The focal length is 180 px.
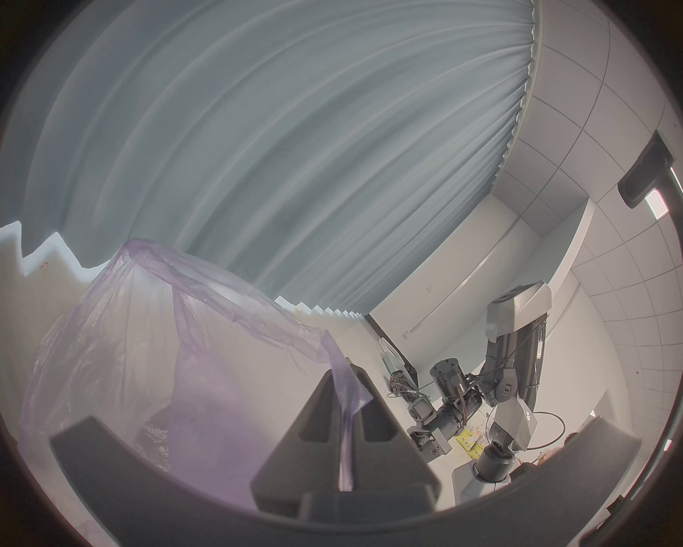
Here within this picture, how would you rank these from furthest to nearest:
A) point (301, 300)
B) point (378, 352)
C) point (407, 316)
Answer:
point (407, 316) > point (378, 352) > point (301, 300)

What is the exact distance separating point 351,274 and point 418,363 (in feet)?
5.773

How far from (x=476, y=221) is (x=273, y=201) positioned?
2.670m

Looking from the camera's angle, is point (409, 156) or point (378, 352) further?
point (378, 352)

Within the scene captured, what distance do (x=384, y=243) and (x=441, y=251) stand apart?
145.5cm

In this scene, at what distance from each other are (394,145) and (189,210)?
2.300ft

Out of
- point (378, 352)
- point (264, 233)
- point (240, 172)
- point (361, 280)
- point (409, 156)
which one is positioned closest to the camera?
point (240, 172)

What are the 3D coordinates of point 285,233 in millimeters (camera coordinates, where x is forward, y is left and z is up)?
(623, 196, 140)

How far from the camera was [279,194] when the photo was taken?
0.468 metres

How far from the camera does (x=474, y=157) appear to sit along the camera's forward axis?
1.079m

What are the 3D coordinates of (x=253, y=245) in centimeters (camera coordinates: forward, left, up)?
(60.3, 30.7, 9.8)

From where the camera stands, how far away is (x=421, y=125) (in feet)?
1.931

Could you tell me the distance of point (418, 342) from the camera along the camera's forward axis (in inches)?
87.30

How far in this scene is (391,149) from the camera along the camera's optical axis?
0.604 m

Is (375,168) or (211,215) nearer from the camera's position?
(211,215)

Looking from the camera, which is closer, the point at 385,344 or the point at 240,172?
the point at 240,172

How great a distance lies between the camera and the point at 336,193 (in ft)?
2.038

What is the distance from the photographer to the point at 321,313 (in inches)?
53.98

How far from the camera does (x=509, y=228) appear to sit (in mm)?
1968

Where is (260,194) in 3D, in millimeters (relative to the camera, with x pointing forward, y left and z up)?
(458, 221, 216)

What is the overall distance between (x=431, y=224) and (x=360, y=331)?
124.5cm

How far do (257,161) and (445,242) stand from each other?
95.58 inches

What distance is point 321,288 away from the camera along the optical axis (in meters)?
1.142
